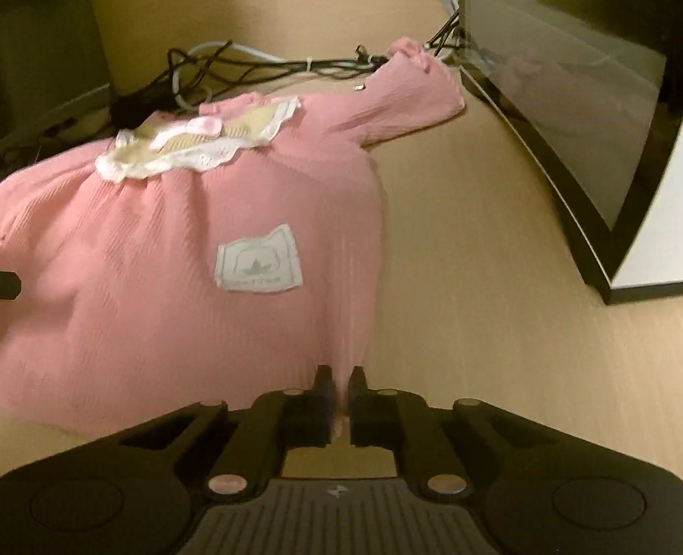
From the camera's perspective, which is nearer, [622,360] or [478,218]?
[622,360]

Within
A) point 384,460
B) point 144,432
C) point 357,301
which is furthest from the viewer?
point 357,301

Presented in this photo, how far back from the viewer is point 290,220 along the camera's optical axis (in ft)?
0.739

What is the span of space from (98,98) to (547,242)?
1.384 feet

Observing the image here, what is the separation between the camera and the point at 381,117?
309mm

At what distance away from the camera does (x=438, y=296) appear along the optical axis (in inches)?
7.31

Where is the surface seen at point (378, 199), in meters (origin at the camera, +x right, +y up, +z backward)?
(0.024, 0.051, -0.238)

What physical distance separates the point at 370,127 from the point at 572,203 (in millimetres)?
186

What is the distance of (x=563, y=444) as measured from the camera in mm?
61

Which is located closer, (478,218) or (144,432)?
(144,432)

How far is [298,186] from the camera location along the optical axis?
249 millimetres

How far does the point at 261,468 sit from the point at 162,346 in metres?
0.131

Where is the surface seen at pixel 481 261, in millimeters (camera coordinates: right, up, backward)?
(80, 10, -199)

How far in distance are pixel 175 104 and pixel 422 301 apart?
17.84 inches

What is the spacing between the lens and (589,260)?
0.176 m

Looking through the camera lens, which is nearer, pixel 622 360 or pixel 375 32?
pixel 622 360

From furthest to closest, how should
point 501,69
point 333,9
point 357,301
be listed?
1. point 333,9
2. point 501,69
3. point 357,301

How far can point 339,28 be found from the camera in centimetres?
41.9

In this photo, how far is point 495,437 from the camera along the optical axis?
6.9 centimetres

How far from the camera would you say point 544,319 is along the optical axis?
169 mm

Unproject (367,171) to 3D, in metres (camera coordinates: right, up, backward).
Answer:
(0.019, 0.077, -0.261)

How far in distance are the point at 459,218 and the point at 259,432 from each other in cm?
19.1
